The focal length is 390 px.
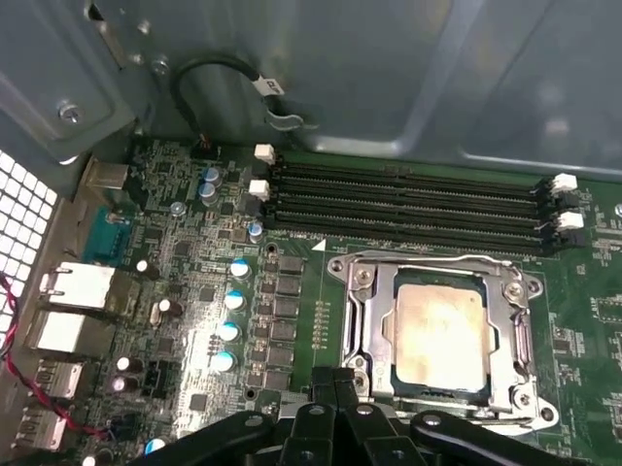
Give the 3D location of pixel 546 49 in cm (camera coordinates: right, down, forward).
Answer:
(8.5, -6.7, 13.6)

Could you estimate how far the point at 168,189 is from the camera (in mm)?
197

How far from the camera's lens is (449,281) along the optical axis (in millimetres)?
179

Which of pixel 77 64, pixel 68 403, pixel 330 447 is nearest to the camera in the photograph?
pixel 330 447

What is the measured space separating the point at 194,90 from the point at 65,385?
13.3 centimetres

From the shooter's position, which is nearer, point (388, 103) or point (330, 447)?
point (330, 447)

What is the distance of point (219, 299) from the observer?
17.7cm

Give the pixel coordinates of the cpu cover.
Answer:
(520, 341)

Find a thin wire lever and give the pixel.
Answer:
(428,257)

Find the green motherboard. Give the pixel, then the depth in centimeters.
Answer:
(195, 292), 17.8 centimeters

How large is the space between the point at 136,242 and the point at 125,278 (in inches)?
1.15

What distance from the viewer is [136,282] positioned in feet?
0.583

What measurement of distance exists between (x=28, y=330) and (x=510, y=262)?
20.5 cm

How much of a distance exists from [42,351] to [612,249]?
0.260 meters

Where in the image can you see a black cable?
(216, 60)

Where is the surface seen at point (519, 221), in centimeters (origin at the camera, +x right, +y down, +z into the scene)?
(10.5, -0.8, 19.0)

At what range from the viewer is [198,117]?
189 mm

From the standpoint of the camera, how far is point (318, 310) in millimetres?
176

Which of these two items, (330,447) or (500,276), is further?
(500,276)

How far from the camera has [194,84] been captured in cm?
16.9

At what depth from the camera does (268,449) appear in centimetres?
10.3
